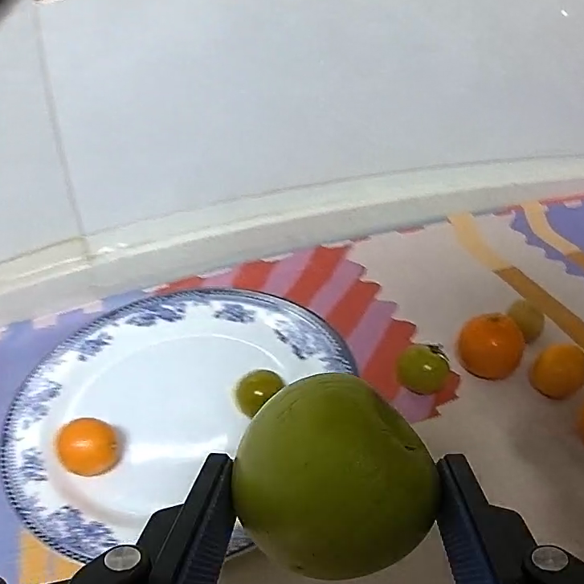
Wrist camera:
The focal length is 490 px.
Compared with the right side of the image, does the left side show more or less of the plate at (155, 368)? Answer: more
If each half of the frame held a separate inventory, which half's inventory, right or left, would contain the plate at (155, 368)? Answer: left
